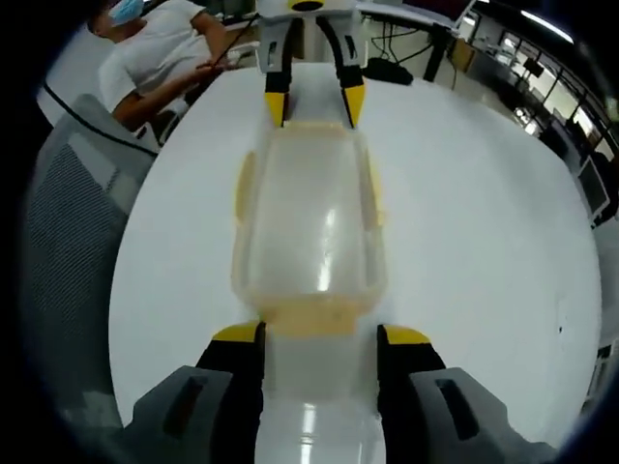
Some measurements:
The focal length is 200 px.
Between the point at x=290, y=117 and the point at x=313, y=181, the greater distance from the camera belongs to the point at x=290, y=117.
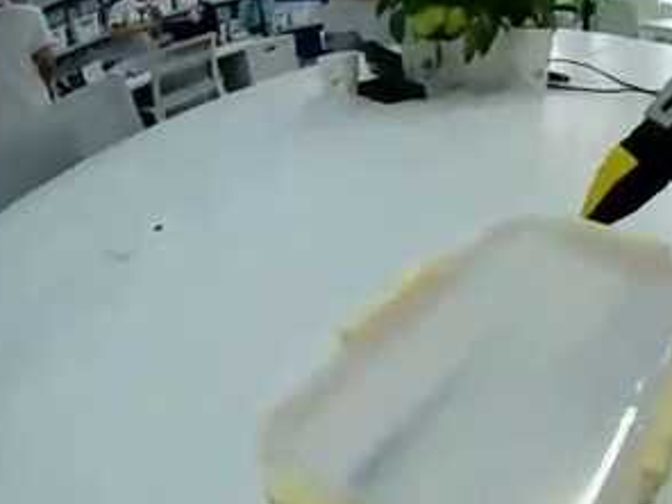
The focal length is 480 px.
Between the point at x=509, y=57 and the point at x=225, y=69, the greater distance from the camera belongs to the point at x=225, y=69.
